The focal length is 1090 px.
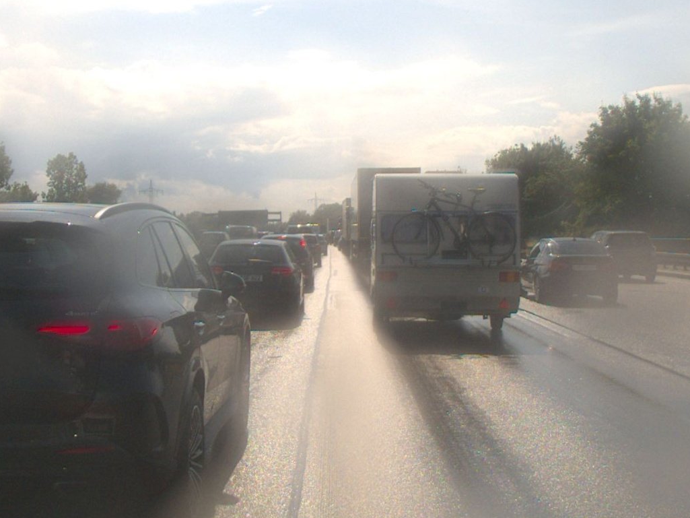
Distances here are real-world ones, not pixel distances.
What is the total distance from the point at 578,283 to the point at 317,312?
6.09m

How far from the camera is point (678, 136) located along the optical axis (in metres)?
60.6

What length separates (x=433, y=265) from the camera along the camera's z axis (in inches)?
622

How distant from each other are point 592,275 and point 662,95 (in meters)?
42.1

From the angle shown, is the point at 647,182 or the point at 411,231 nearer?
the point at 411,231

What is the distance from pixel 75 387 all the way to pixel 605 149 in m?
60.4

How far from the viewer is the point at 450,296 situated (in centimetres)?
1603

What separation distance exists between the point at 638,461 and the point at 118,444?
4.18 m

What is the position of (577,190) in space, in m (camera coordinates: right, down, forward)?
(15.91, -4.49, 75.34)

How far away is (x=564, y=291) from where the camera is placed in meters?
23.8

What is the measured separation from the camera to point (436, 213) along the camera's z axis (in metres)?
16.0

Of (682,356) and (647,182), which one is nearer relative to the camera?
(682,356)

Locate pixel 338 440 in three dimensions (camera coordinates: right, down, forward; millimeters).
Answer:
(-47, 1288, 8169)

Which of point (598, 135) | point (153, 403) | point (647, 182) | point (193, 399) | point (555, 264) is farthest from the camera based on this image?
point (598, 135)

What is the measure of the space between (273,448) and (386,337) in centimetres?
834

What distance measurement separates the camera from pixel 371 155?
44.0 m

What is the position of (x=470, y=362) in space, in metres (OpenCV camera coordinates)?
(1.47, 1.16, 12.89)

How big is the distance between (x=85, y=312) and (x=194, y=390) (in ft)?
2.54

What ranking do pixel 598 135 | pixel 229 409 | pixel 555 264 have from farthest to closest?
pixel 598 135 > pixel 555 264 > pixel 229 409

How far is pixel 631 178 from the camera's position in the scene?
6502 cm

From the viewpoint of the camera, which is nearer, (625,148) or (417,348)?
(417,348)

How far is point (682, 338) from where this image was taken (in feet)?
53.0

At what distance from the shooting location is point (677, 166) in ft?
200
